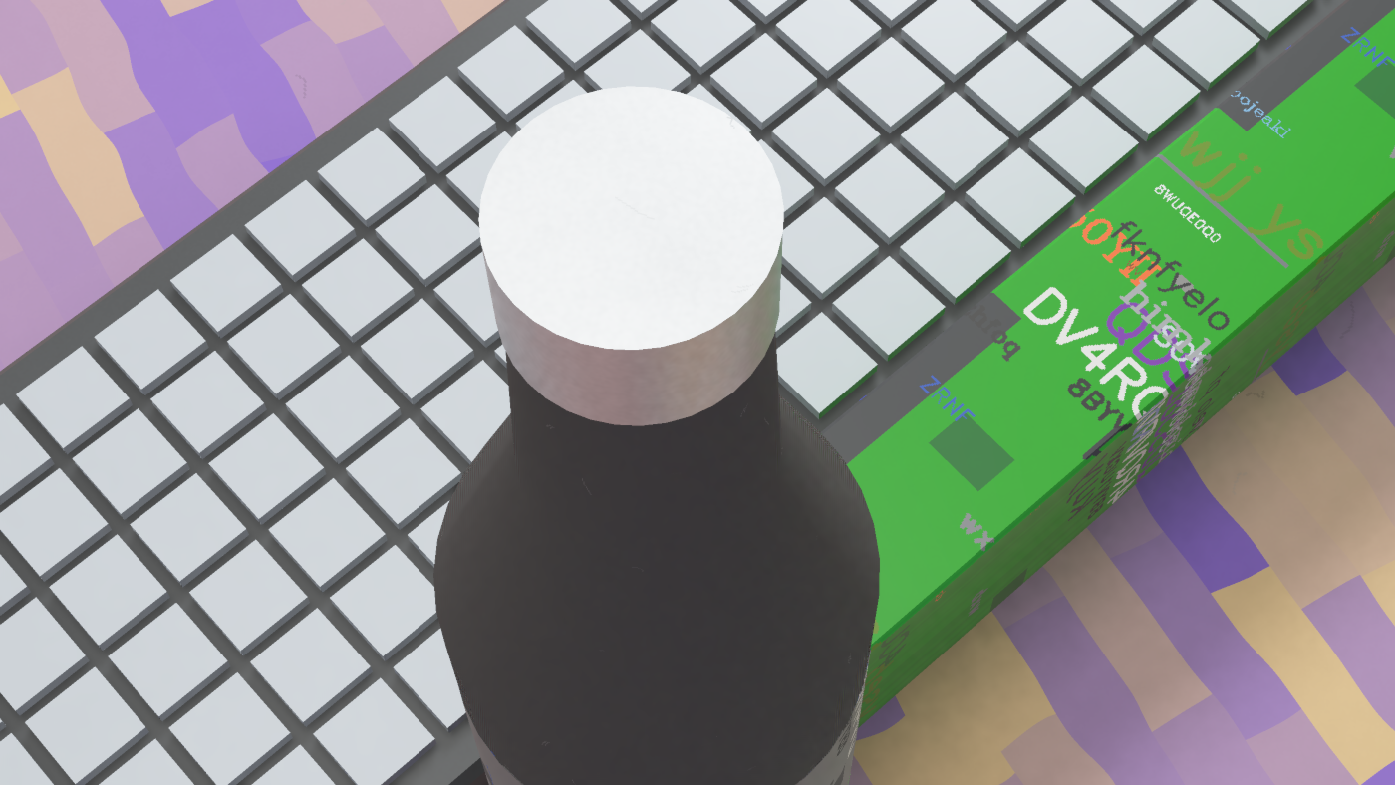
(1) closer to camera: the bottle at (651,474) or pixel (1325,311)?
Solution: the bottle at (651,474)
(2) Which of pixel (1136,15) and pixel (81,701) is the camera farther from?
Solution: pixel (1136,15)
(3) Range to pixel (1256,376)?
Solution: approximately 18.7 inches
